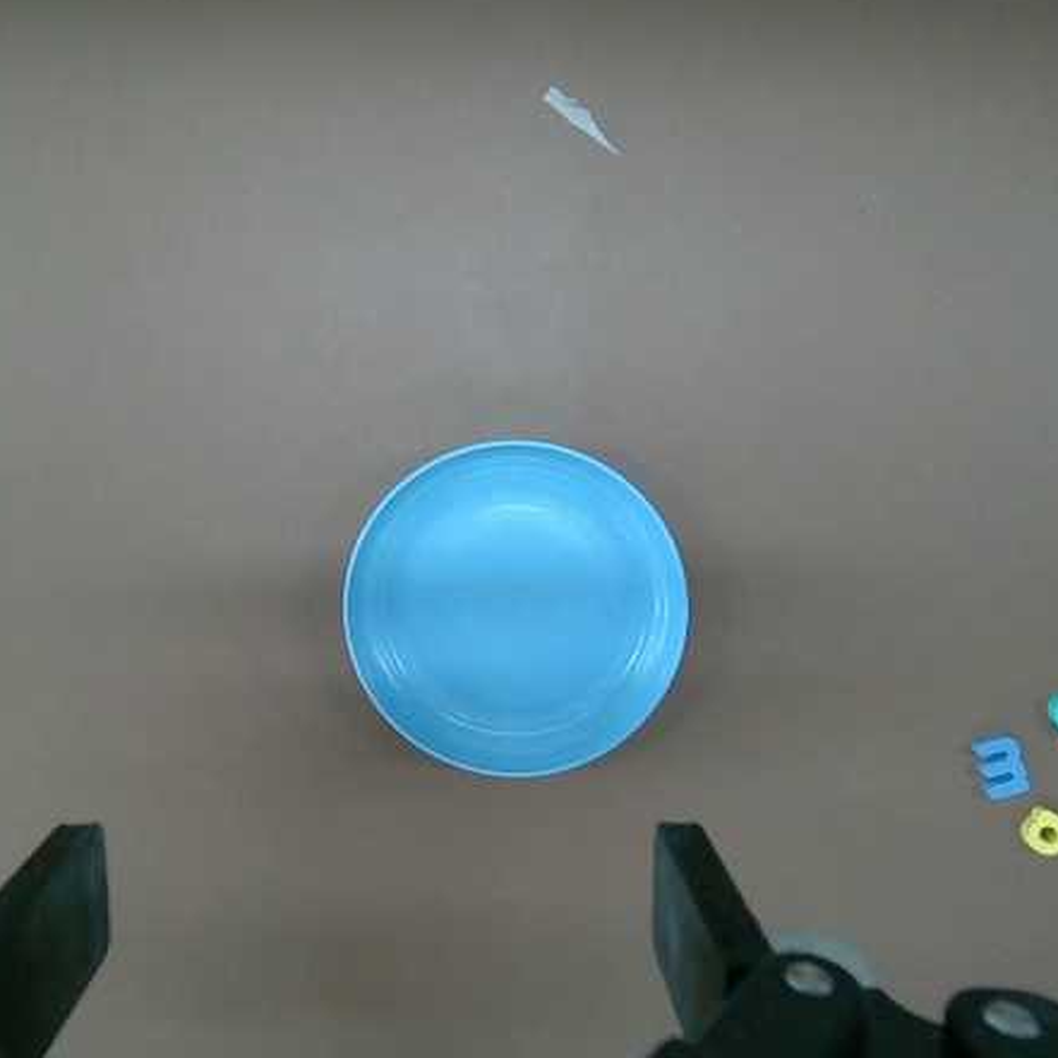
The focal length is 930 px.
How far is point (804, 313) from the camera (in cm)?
53.8
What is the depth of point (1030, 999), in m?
0.097
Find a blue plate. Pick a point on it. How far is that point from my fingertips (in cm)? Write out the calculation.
Where the fingertips would meet: at (383, 844), depth ≈ 16.4 cm
Blue plate: at (517, 591), depth ≈ 55.3 cm
Forward = object depth − fingertip depth = 55.3 − 16.4 = 38.9 cm
Right of the fingertips ≈ 5.5 cm
Down from the fingertips ≈ -0.4 cm
Total distance = √(forward² + right² + down²) = √(38.9² + 5.5² + (-0.4)²) = 39.3 cm
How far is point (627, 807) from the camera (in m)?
0.567
